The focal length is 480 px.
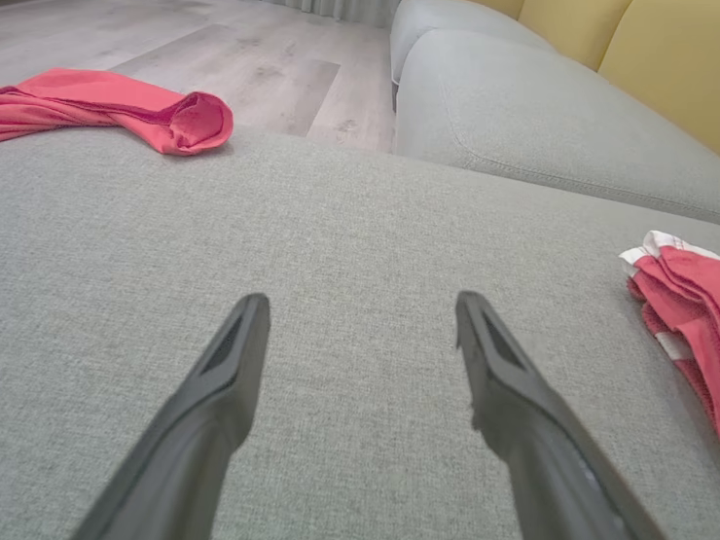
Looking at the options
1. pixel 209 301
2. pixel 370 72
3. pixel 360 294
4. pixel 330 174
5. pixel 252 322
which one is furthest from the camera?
pixel 370 72

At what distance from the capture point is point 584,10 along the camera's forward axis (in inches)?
66.09

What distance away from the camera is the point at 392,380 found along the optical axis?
22.3 cm

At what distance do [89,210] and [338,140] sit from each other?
123.8cm

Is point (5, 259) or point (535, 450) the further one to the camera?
point (5, 259)

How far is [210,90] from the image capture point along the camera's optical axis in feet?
5.33

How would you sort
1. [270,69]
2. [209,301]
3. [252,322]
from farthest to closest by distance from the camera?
[270,69] > [209,301] > [252,322]

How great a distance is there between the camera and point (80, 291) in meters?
0.23

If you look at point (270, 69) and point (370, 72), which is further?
point (370, 72)

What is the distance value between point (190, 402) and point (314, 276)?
0.20m

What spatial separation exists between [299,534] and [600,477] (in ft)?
0.45

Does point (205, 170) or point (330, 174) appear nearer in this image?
point (205, 170)

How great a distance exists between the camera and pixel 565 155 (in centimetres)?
66.1

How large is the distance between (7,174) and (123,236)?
4.73 inches

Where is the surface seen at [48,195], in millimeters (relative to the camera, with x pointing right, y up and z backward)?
(-199, 48, -300)

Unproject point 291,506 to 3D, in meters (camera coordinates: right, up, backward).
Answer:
(-0.025, -0.088, -0.176)

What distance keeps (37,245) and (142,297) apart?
0.07m

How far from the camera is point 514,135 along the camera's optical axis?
683 millimetres

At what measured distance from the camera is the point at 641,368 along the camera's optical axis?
258 mm

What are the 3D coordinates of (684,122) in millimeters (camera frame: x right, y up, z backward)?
(730, 334, -1052)

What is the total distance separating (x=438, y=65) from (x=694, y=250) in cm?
89.6

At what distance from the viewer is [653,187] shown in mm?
651

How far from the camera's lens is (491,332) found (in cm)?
9.4
